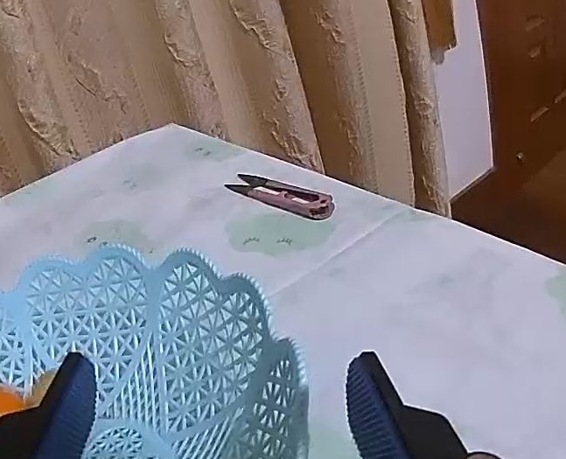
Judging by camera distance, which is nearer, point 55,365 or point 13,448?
point 13,448

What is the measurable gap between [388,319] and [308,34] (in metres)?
0.693

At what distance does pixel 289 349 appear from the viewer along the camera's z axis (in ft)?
0.516

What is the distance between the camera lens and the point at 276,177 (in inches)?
15.34

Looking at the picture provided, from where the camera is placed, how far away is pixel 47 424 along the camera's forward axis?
86 mm

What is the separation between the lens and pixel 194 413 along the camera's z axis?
0.202 metres

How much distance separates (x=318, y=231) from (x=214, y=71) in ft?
1.732

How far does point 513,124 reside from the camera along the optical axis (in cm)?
149.3

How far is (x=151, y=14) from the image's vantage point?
27.23 inches

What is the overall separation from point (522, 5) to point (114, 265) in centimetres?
155.3

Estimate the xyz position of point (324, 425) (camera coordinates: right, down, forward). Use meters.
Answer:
(0.017, 0.075, 0.197)

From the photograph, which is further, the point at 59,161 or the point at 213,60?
the point at 213,60

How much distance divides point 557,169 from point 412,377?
69.99 inches

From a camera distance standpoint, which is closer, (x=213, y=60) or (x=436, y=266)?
(x=436, y=266)

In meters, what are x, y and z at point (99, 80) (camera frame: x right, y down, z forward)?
(-0.264, -0.218, 0.730)

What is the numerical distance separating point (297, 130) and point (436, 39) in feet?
1.614

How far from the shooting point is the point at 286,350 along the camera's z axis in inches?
6.27

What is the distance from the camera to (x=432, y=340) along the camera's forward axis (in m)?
0.222

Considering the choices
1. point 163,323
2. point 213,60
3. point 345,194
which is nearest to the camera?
point 163,323

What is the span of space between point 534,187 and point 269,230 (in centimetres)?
157.3

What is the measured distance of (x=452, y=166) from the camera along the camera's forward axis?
53.30 inches

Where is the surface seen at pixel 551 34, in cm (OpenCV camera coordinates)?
(89.6, -62.7, 152.3)

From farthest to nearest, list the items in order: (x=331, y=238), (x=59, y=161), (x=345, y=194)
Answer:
(x=59, y=161) > (x=345, y=194) > (x=331, y=238)
